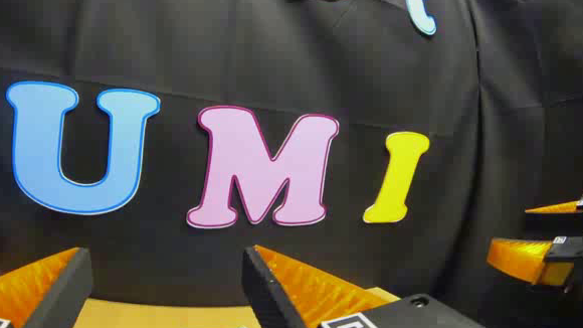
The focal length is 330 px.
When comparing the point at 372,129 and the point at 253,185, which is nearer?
the point at 253,185

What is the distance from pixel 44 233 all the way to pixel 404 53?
1.108m

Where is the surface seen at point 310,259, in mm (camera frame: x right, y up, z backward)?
(70, -305, -896)

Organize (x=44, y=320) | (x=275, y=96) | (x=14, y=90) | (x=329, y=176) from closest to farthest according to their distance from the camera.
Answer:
(x=44, y=320) < (x=14, y=90) < (x=275, y=96) < (x=329, y=176)

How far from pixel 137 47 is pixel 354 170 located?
0.643m

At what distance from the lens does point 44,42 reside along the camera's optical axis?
47.7 cm

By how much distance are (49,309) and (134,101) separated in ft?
1.960

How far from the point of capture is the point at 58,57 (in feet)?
1.635

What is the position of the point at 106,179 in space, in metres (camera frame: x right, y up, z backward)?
(-0.376, -0.048, -0.596)

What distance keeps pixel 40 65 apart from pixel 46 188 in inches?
11.97

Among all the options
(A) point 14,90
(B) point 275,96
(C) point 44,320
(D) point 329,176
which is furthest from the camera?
(D) point 329,176

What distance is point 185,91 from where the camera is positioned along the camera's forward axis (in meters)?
0.640

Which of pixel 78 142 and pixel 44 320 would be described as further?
pixel 78 142

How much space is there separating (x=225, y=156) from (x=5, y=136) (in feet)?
1.609

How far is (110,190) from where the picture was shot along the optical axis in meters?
0.604

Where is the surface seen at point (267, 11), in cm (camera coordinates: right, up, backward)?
(-3.8, 41.6, -71.8)

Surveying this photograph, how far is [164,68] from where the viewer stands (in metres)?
0.612

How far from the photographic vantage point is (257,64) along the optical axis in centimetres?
71.2

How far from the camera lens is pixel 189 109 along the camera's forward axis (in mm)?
649

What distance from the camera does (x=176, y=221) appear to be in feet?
2.270

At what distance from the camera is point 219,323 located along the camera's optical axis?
772mm

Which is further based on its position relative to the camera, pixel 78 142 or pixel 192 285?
pixel 192 285

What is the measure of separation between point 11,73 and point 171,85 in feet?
1.166
